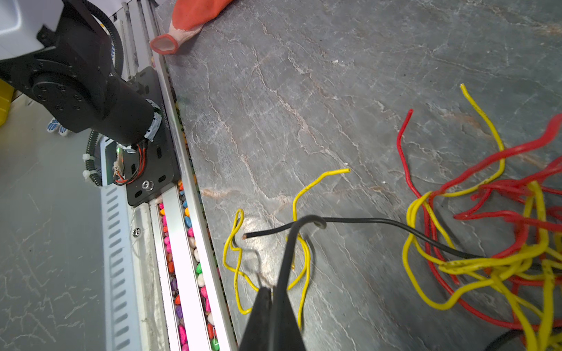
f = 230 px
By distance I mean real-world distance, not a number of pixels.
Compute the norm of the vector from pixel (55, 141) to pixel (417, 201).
Best guess: 52 centimeters.
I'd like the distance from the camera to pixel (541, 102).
It's about 18 centimeters away.
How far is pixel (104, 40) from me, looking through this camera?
The depth is 21 centimeters.
